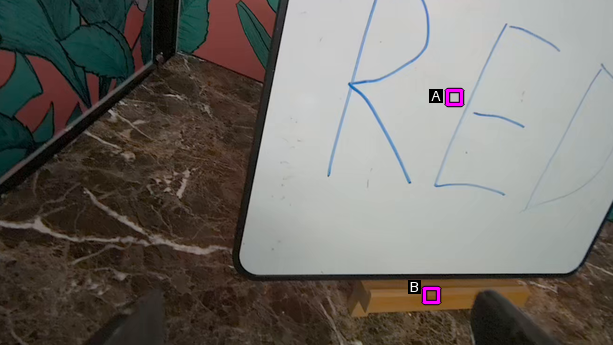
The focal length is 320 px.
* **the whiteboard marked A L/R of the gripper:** right
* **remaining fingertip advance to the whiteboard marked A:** 17.6 centimetres
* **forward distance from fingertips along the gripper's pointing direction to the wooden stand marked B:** 13.0 centimetres
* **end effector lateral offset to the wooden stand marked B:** right by 10.9 centimetres
